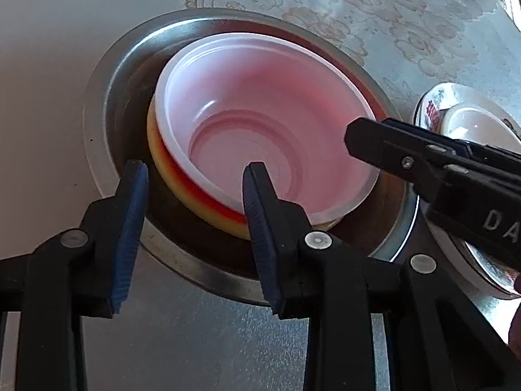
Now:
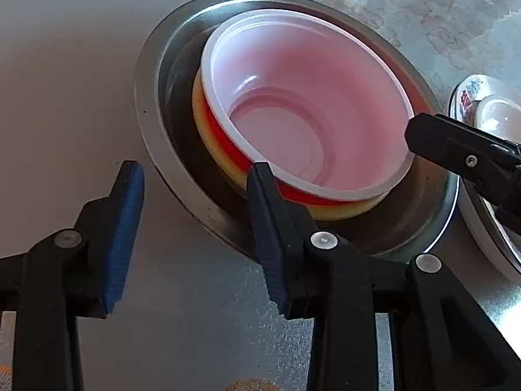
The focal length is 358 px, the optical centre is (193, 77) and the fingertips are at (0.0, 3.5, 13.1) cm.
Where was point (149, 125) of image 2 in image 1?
[96, 155]
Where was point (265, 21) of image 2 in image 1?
[223, 46]
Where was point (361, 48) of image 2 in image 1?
[322, 63]
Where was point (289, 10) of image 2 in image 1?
[248, 32]
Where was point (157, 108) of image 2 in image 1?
[104, 137]
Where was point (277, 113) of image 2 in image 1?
[242, 134]
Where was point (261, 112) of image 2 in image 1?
[227, 134]
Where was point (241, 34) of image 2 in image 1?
[198, 61]
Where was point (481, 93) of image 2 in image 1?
[448, 102]
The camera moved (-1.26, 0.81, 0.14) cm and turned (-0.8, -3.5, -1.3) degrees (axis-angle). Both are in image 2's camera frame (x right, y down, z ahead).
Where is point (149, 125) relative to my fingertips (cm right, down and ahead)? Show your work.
Match in image 1: (96, 155)
Lens distortion: too large to triangulate
Estimated depth ≈ 13.8 cm
Right of the camera = (x - centre x) × depth / focal length = (149 - 193) × 13.8 / 358 = -1.7 cm
Down from the camera = (y - centre y) × depth / focal length = (125 - 77) × 13.8 / 358 = 1.9 cm
Offset = (right, down, depth) - fingertips = (-1.7, 1.9, 13.8) - (0.0, 3.5, 13.1) = (-1.7, -1.6, 0.7) cm
Would closing now pinch that exact spot? maybe
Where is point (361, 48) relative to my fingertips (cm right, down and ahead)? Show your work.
Match in image 1: (322, 63)
Lens distortion: too large to triangulate
Estimated depth ≈ 19.1 cm
Right of the camera ≈ 9.8 cm
Down from the camera ≈ -1.7 cm
Offset = (right, down, depth) - fingertips = (9.8, -1.7, 19.1) - (0.0, 3.5, 13.1) = (9.8, -5.2, 6.0) cm
Would closing now pinch that exact spot? no
